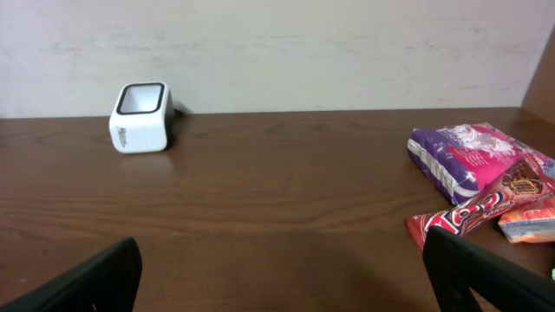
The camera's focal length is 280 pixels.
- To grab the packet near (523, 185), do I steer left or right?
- Right
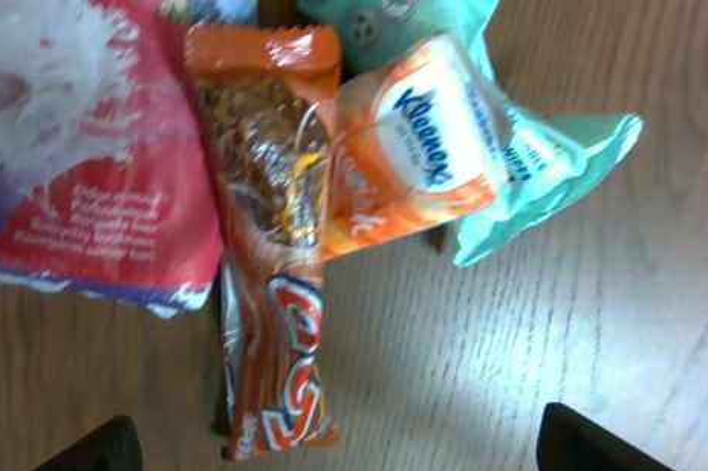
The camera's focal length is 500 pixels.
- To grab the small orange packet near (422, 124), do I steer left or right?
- Right
